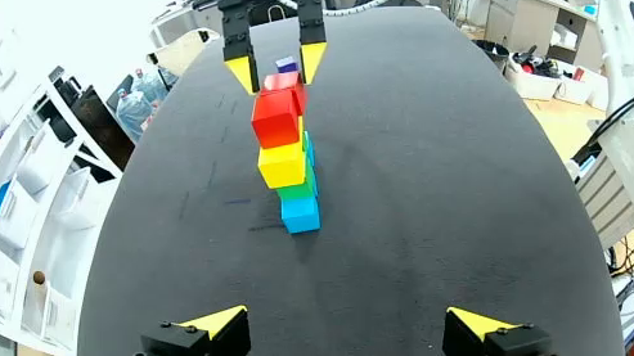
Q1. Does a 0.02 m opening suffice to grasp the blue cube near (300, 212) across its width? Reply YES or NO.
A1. NO

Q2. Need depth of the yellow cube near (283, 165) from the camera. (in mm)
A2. roughly 197 mm

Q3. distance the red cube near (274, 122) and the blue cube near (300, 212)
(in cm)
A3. roughly 8.7 cm

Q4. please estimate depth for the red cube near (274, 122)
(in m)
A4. roughly 0.183 m

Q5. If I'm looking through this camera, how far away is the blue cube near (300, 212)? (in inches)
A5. roughly 9.5 in

